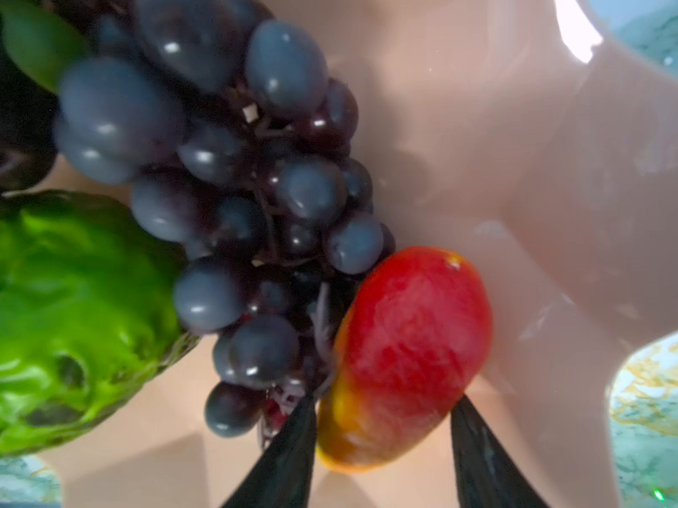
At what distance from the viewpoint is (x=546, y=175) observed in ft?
0.228

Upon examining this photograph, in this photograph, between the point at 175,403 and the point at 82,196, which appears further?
the point at 175,403

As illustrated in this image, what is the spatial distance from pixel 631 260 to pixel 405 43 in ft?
0.254

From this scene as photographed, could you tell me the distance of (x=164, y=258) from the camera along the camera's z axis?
9.1cm

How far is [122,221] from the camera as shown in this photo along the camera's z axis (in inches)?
3.61

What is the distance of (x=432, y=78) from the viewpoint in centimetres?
7.7

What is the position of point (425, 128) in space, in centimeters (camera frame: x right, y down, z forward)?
(2.8, -3.7, 8.5)

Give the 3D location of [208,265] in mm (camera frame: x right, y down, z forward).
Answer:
(-34, 3, 82)

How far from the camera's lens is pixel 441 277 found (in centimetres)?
7.0

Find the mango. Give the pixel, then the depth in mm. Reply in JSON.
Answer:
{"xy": [405, 352], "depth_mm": 72}

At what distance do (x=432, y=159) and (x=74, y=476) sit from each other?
187 mm

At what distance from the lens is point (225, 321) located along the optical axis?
8.3cm

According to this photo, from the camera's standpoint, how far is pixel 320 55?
6.4cm

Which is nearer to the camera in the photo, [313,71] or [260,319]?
[313,71]

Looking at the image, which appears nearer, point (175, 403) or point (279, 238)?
point (279, 238)

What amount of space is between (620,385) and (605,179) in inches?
4.61

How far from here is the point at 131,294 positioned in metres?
0.083

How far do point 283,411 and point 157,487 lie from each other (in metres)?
0.088

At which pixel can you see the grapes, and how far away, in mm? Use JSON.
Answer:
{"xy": [237, 175], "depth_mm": 75}
